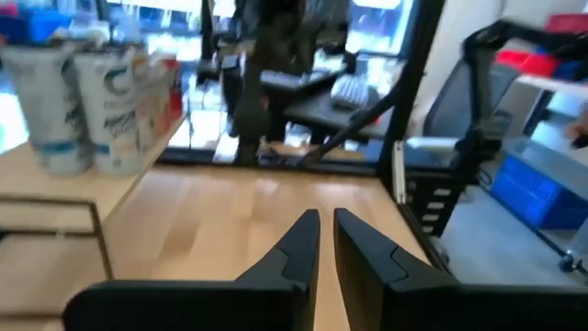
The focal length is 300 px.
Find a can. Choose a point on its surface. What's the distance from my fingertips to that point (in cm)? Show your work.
Where the fingertips would meet: pixel (324, 220), depth ≈ 11.0 cm
Can: pixel (38, 64), depth ≈ 31.7 cm
Forward = object depth − fingertip depth = 31.7 − 11.0 = 20.7 cm
Right of the fingertips ≈ -28.8 cm
Down from the fingertips ≈ -13.1 cm
Distance = √(forward² + right² + down²) = √(20.7² + (-28.8)² + (-13.1)²) = 37.8 cm
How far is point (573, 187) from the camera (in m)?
1.98
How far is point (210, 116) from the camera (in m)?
0.98
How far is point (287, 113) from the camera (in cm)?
100.4
